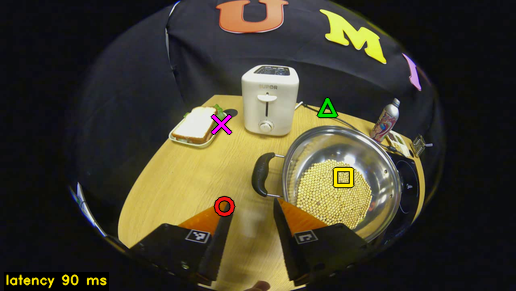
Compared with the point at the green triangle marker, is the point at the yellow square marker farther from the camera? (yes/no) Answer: no
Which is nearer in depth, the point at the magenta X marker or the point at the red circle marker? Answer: the point at the red circle marker
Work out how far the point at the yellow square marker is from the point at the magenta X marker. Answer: approximately 12.7 inches
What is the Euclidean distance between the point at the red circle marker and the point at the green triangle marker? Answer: approximately 24.3 inches
